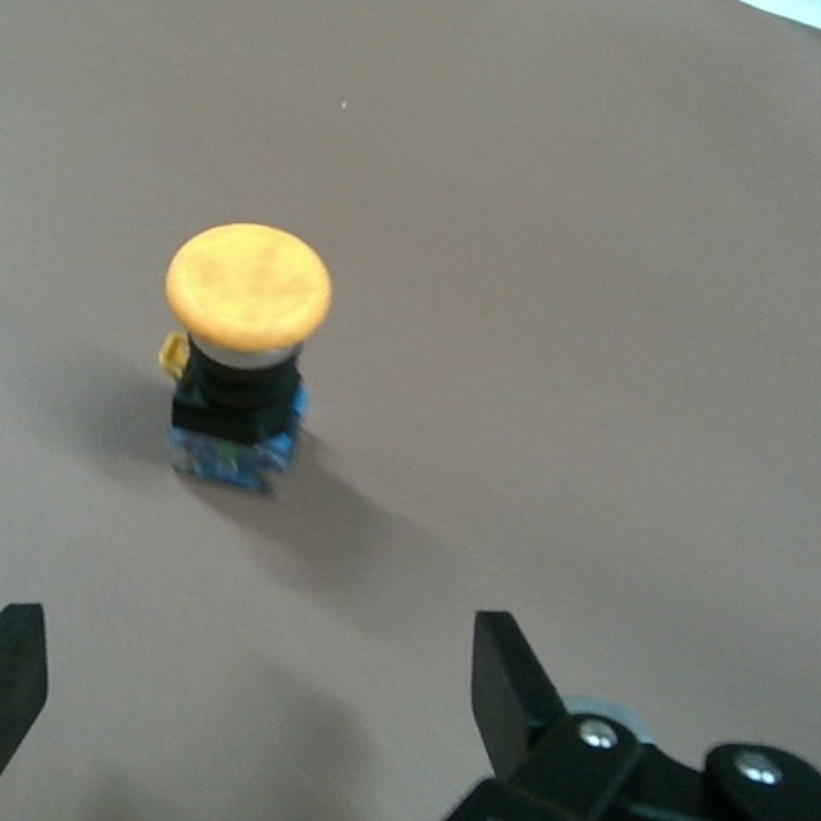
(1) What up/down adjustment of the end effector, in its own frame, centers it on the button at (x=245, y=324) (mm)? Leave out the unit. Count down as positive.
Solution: -74
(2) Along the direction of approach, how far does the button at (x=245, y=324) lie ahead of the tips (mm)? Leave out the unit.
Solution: 13
